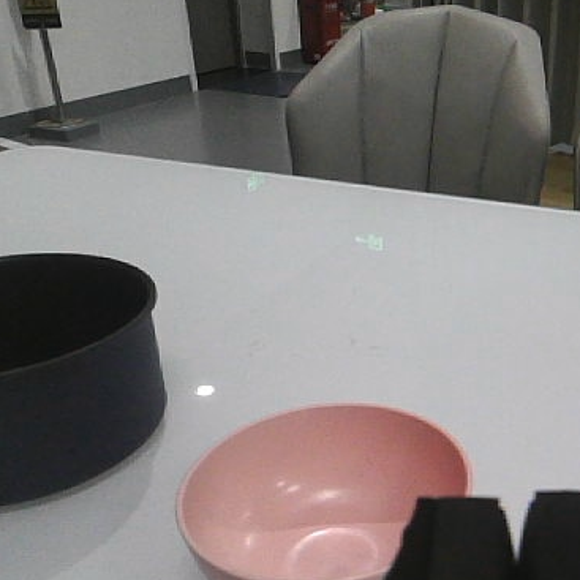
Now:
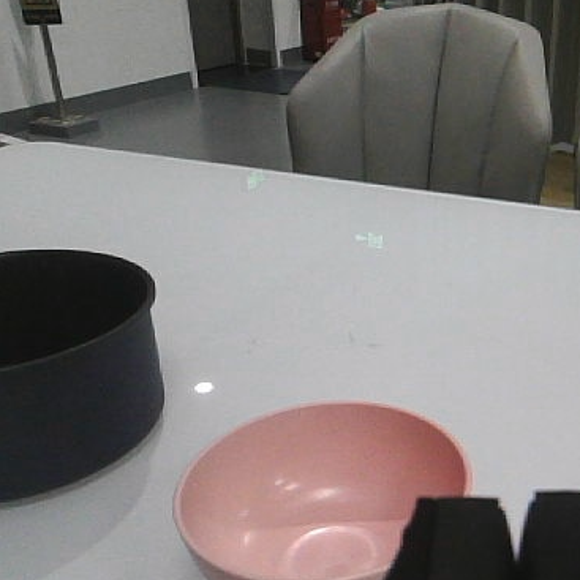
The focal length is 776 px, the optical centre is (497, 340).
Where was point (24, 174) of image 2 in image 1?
[24, 178]
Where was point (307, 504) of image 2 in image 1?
[309, 506]
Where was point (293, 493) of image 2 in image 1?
[294, 495]
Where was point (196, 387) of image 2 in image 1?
[198, 390]
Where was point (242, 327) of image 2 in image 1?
[243, 330]
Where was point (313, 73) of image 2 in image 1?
[312, 75]
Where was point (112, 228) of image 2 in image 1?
[113, 231]
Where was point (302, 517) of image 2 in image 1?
[304, 519]
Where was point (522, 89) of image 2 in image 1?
[521, 90]
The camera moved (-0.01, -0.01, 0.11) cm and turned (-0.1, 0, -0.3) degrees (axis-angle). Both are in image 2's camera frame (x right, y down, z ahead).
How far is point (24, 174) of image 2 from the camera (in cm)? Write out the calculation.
Same point in image 1: (24, 178)
Lens distortion: too large to triangulate
Estimated depth ≈ 94.4 cm
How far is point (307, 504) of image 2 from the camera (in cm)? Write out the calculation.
Same point in image 1: (309, 506)
Lens distortion: small
Corrected for the turn = (309, 506) rotated by (0.1, 0, 0.3) degrees = (308, 504)
Shift in x = 308 - 307 = 1 px, too small to triangulate
Estimated depth ≈ 41.3 cm
